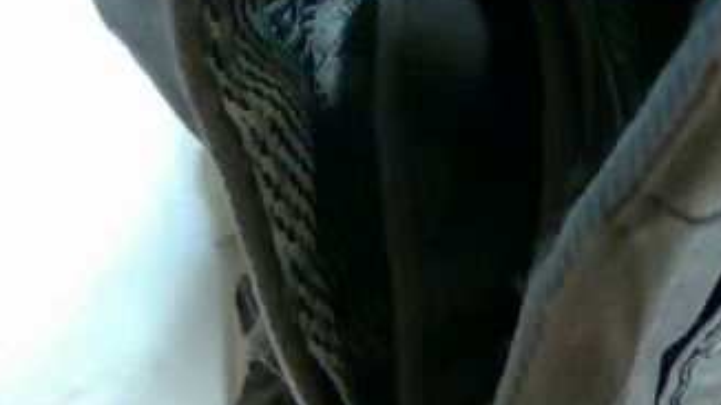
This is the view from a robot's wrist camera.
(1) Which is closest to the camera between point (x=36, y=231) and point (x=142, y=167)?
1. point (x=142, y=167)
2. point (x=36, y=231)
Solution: 2.
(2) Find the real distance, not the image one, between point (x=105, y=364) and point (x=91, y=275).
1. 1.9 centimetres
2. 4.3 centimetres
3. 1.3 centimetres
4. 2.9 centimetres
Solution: 2.
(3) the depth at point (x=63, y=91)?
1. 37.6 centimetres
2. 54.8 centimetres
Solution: 1.
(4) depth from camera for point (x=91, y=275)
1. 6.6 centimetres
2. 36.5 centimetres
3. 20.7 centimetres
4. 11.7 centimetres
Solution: 2.
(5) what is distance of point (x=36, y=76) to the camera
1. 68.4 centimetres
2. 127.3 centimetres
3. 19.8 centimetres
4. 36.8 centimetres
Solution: 4.
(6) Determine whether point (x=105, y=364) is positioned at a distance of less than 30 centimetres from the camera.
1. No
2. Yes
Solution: 1.
